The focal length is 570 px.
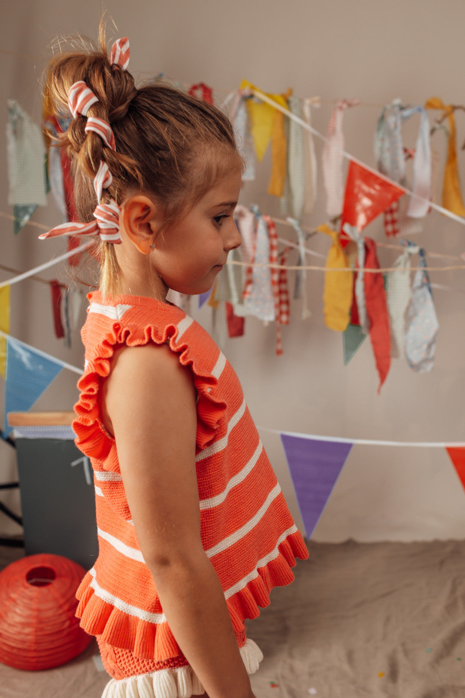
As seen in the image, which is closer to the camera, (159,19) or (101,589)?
(101,589)

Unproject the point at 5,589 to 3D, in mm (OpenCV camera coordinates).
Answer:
(-589, 624, 1492)

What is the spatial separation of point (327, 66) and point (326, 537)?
5.74 ft

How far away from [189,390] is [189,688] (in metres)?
0.29

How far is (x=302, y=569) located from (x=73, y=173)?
173 centimetres

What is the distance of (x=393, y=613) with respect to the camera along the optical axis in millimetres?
1767

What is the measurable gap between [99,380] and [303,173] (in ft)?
4.73

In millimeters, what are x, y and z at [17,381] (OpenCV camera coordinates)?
(-609, 92, 1625)

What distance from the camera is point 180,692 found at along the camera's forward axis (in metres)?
0.54

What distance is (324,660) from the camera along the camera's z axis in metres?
1.58

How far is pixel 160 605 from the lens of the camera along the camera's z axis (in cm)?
55

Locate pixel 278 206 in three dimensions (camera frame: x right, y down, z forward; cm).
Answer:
(17, -52, 210)

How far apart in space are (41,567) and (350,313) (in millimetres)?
1139

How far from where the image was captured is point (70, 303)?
184 cm

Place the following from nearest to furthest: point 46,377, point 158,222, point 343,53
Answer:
point 158,222
point 46,377
point 343,53

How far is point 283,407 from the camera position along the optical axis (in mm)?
2215

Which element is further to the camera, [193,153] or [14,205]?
[14,205]

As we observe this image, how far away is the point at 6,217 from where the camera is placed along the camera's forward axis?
85.4 inches

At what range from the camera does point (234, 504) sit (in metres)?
0.59

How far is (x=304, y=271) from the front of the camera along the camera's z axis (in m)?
1.87

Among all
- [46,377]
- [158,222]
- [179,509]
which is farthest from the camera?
[46,377]

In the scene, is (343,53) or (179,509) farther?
(343,53)

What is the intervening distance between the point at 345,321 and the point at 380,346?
13cm
